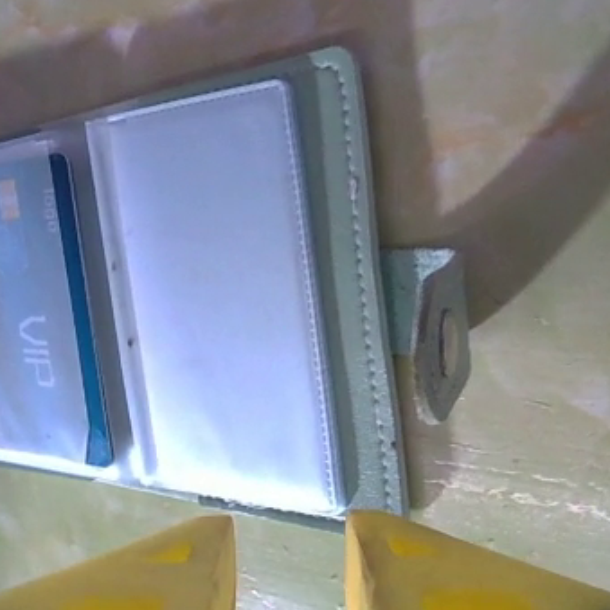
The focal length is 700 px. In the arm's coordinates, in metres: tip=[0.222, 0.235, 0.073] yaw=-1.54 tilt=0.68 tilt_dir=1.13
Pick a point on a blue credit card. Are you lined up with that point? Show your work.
Blue credit card: pixel (13, 207)
Going straight down, the gripper lands at: (462, 414)
Error right in the image ≈ -0.125 m
Error up in the image ≈ 0.042 m
Image right, in the arm's axes = (cos(yaw), sin(yaw)) = (cos(-1.54), sin(-1.54)) = (0.031, -1.000)
Image up, in the arm's axes = (-sin(yaw), cos(yaw)) = (1.000, 0.031)
Move = error right · image right + error up · image up = -0.125 · (0.031, -1.000) + 0.042 · (1.000, 0.031) = (0.038, 0.126) m
Goal = tip + move = (0.222, 0.235) + (0.038, 0.126) = (0.260, 0.361) m
Length of the move = √(0.038² + 0.126²) = 0.132 m
Lined up (within 0.02 m)? 0.132 ≥ 0.02, so no
